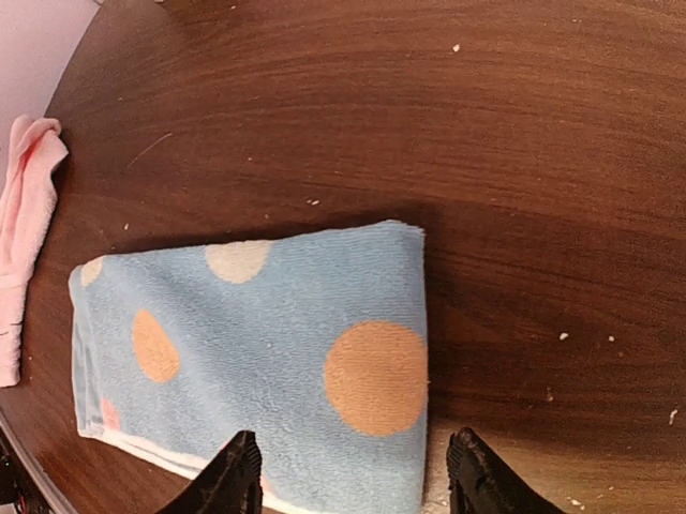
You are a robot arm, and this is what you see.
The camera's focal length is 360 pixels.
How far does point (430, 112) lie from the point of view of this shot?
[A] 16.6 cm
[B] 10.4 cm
A
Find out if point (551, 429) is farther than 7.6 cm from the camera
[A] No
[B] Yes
B
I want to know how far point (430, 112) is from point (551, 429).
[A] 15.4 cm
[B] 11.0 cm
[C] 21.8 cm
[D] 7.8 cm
A
